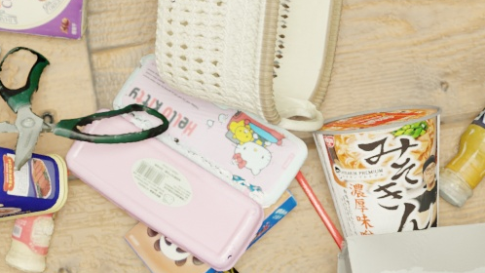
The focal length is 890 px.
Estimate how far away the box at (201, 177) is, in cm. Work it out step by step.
Opposite edges: (90, 123), (258, 231)
True size ≈ 19.1 cm
Size in the image = √((258 - 90)² + (231 - 123)²) = 200 px
Depth = focal length · true size / size in the image = 890 · 19.1 / 200 = 85.0 cm
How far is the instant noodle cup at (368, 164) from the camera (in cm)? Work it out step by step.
Opposite edges: (376, 111), (376, 233)
True size ≈ 11.7 cm
Size in the image = 233 - 111 = 122 px
Depth = focal length · true size / size in the image = 890 · 11.7 / 122 = 85.4 cm
